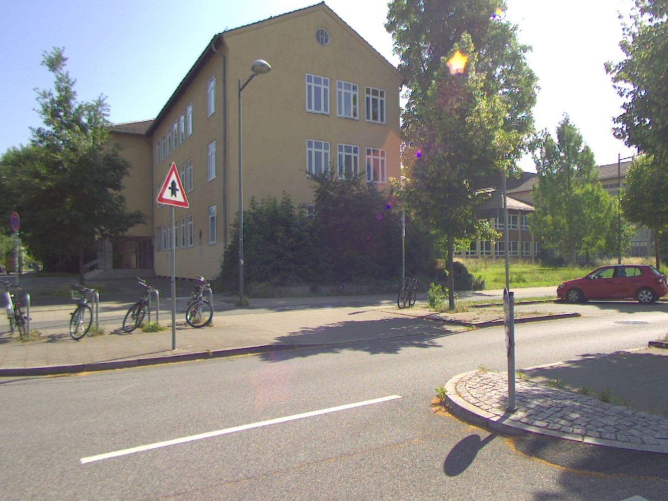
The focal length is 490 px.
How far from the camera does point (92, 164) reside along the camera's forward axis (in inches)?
854

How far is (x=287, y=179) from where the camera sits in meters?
27.2

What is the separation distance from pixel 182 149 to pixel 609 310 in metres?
28.6

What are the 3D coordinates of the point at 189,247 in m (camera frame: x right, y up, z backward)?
(-9.42, 0.19, -32.55)

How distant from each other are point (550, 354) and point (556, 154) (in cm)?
4248

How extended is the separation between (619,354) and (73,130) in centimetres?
2539

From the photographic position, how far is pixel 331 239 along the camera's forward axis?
21.9 meters

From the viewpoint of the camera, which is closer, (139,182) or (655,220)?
(655,220)

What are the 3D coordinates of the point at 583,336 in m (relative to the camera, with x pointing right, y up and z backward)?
(4.70, -1.56, -9.00)

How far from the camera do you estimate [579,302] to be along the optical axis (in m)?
16.6

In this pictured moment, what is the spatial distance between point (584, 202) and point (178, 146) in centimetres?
3539

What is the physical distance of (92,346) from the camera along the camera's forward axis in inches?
338

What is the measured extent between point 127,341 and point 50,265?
64598 mm

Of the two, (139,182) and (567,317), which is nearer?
(567,317)

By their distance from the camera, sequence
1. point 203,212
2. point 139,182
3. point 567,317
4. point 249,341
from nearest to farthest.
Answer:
point 249,341 → point 567,317 → point 203,212 → point 139,182

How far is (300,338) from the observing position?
942 centimetres

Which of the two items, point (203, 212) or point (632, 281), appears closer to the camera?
point (632, 281)

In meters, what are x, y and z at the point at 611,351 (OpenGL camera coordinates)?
(4.11, -1.44, -7.06)

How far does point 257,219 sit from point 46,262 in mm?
54080

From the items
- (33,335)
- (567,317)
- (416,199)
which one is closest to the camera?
(33,335)

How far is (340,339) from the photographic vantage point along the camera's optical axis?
938 cm

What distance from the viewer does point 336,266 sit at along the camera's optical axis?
72.4ft

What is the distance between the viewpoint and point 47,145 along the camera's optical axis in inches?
873
